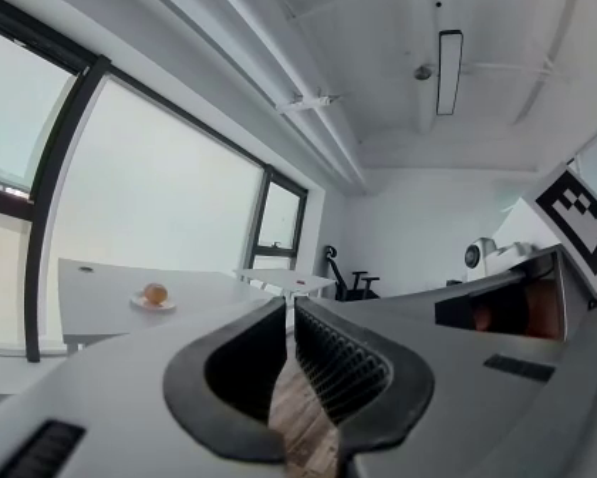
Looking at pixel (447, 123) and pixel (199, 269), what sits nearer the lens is pixel (199, 269).
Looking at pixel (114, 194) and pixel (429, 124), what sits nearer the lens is pixel (114, 194).
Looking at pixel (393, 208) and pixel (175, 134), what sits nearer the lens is pixel (175, 134).
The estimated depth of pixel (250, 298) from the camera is 98 cm.
